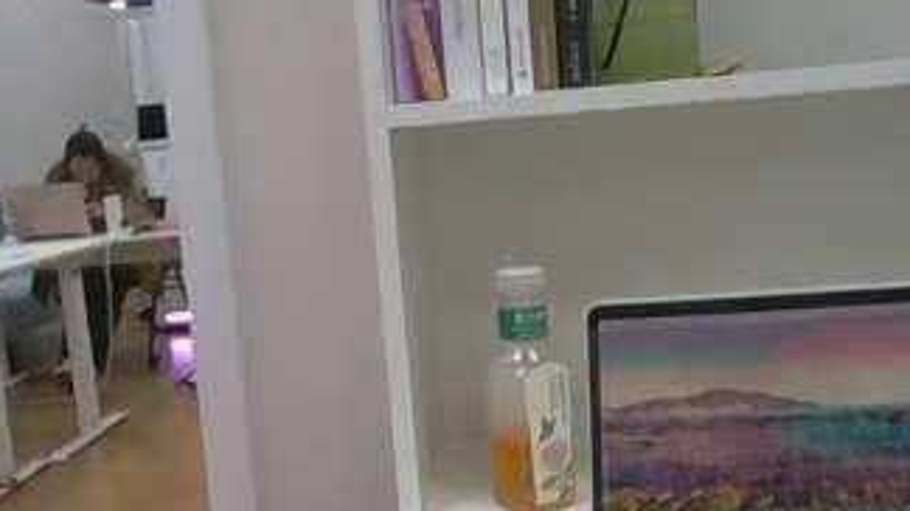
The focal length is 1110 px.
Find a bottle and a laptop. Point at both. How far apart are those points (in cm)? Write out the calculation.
Bottle: pixel (518, 397), depth ≈ 89.7 cm
Laptop: pixel (829, 419), depth ≈ 73.0 cm
Gap across the image ≈ 18.4 cm
Depth gap = 89.7 - 73.0 = 16.7 cm
Distance = sqrt(gap across the image^2 + depth gap^2) = sqrt(18.4^2 + 16.7^2) = 24.8 cm
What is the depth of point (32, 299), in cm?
520.9
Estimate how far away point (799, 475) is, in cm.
75.5
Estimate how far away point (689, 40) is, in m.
0.930
